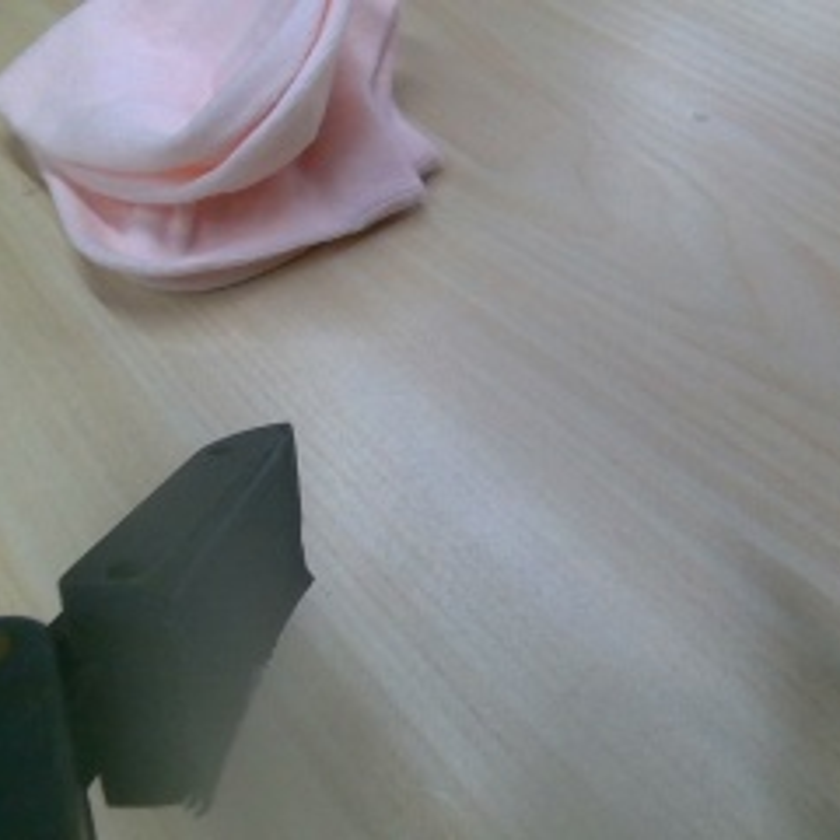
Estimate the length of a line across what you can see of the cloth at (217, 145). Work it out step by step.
True span ~ 9.1 cm
Endpoints: (26, 145), (432, 145)
Span in the image = 432 - 26 = 406 px
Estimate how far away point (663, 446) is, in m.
0.134
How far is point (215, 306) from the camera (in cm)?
15.7
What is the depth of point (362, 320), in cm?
15.3
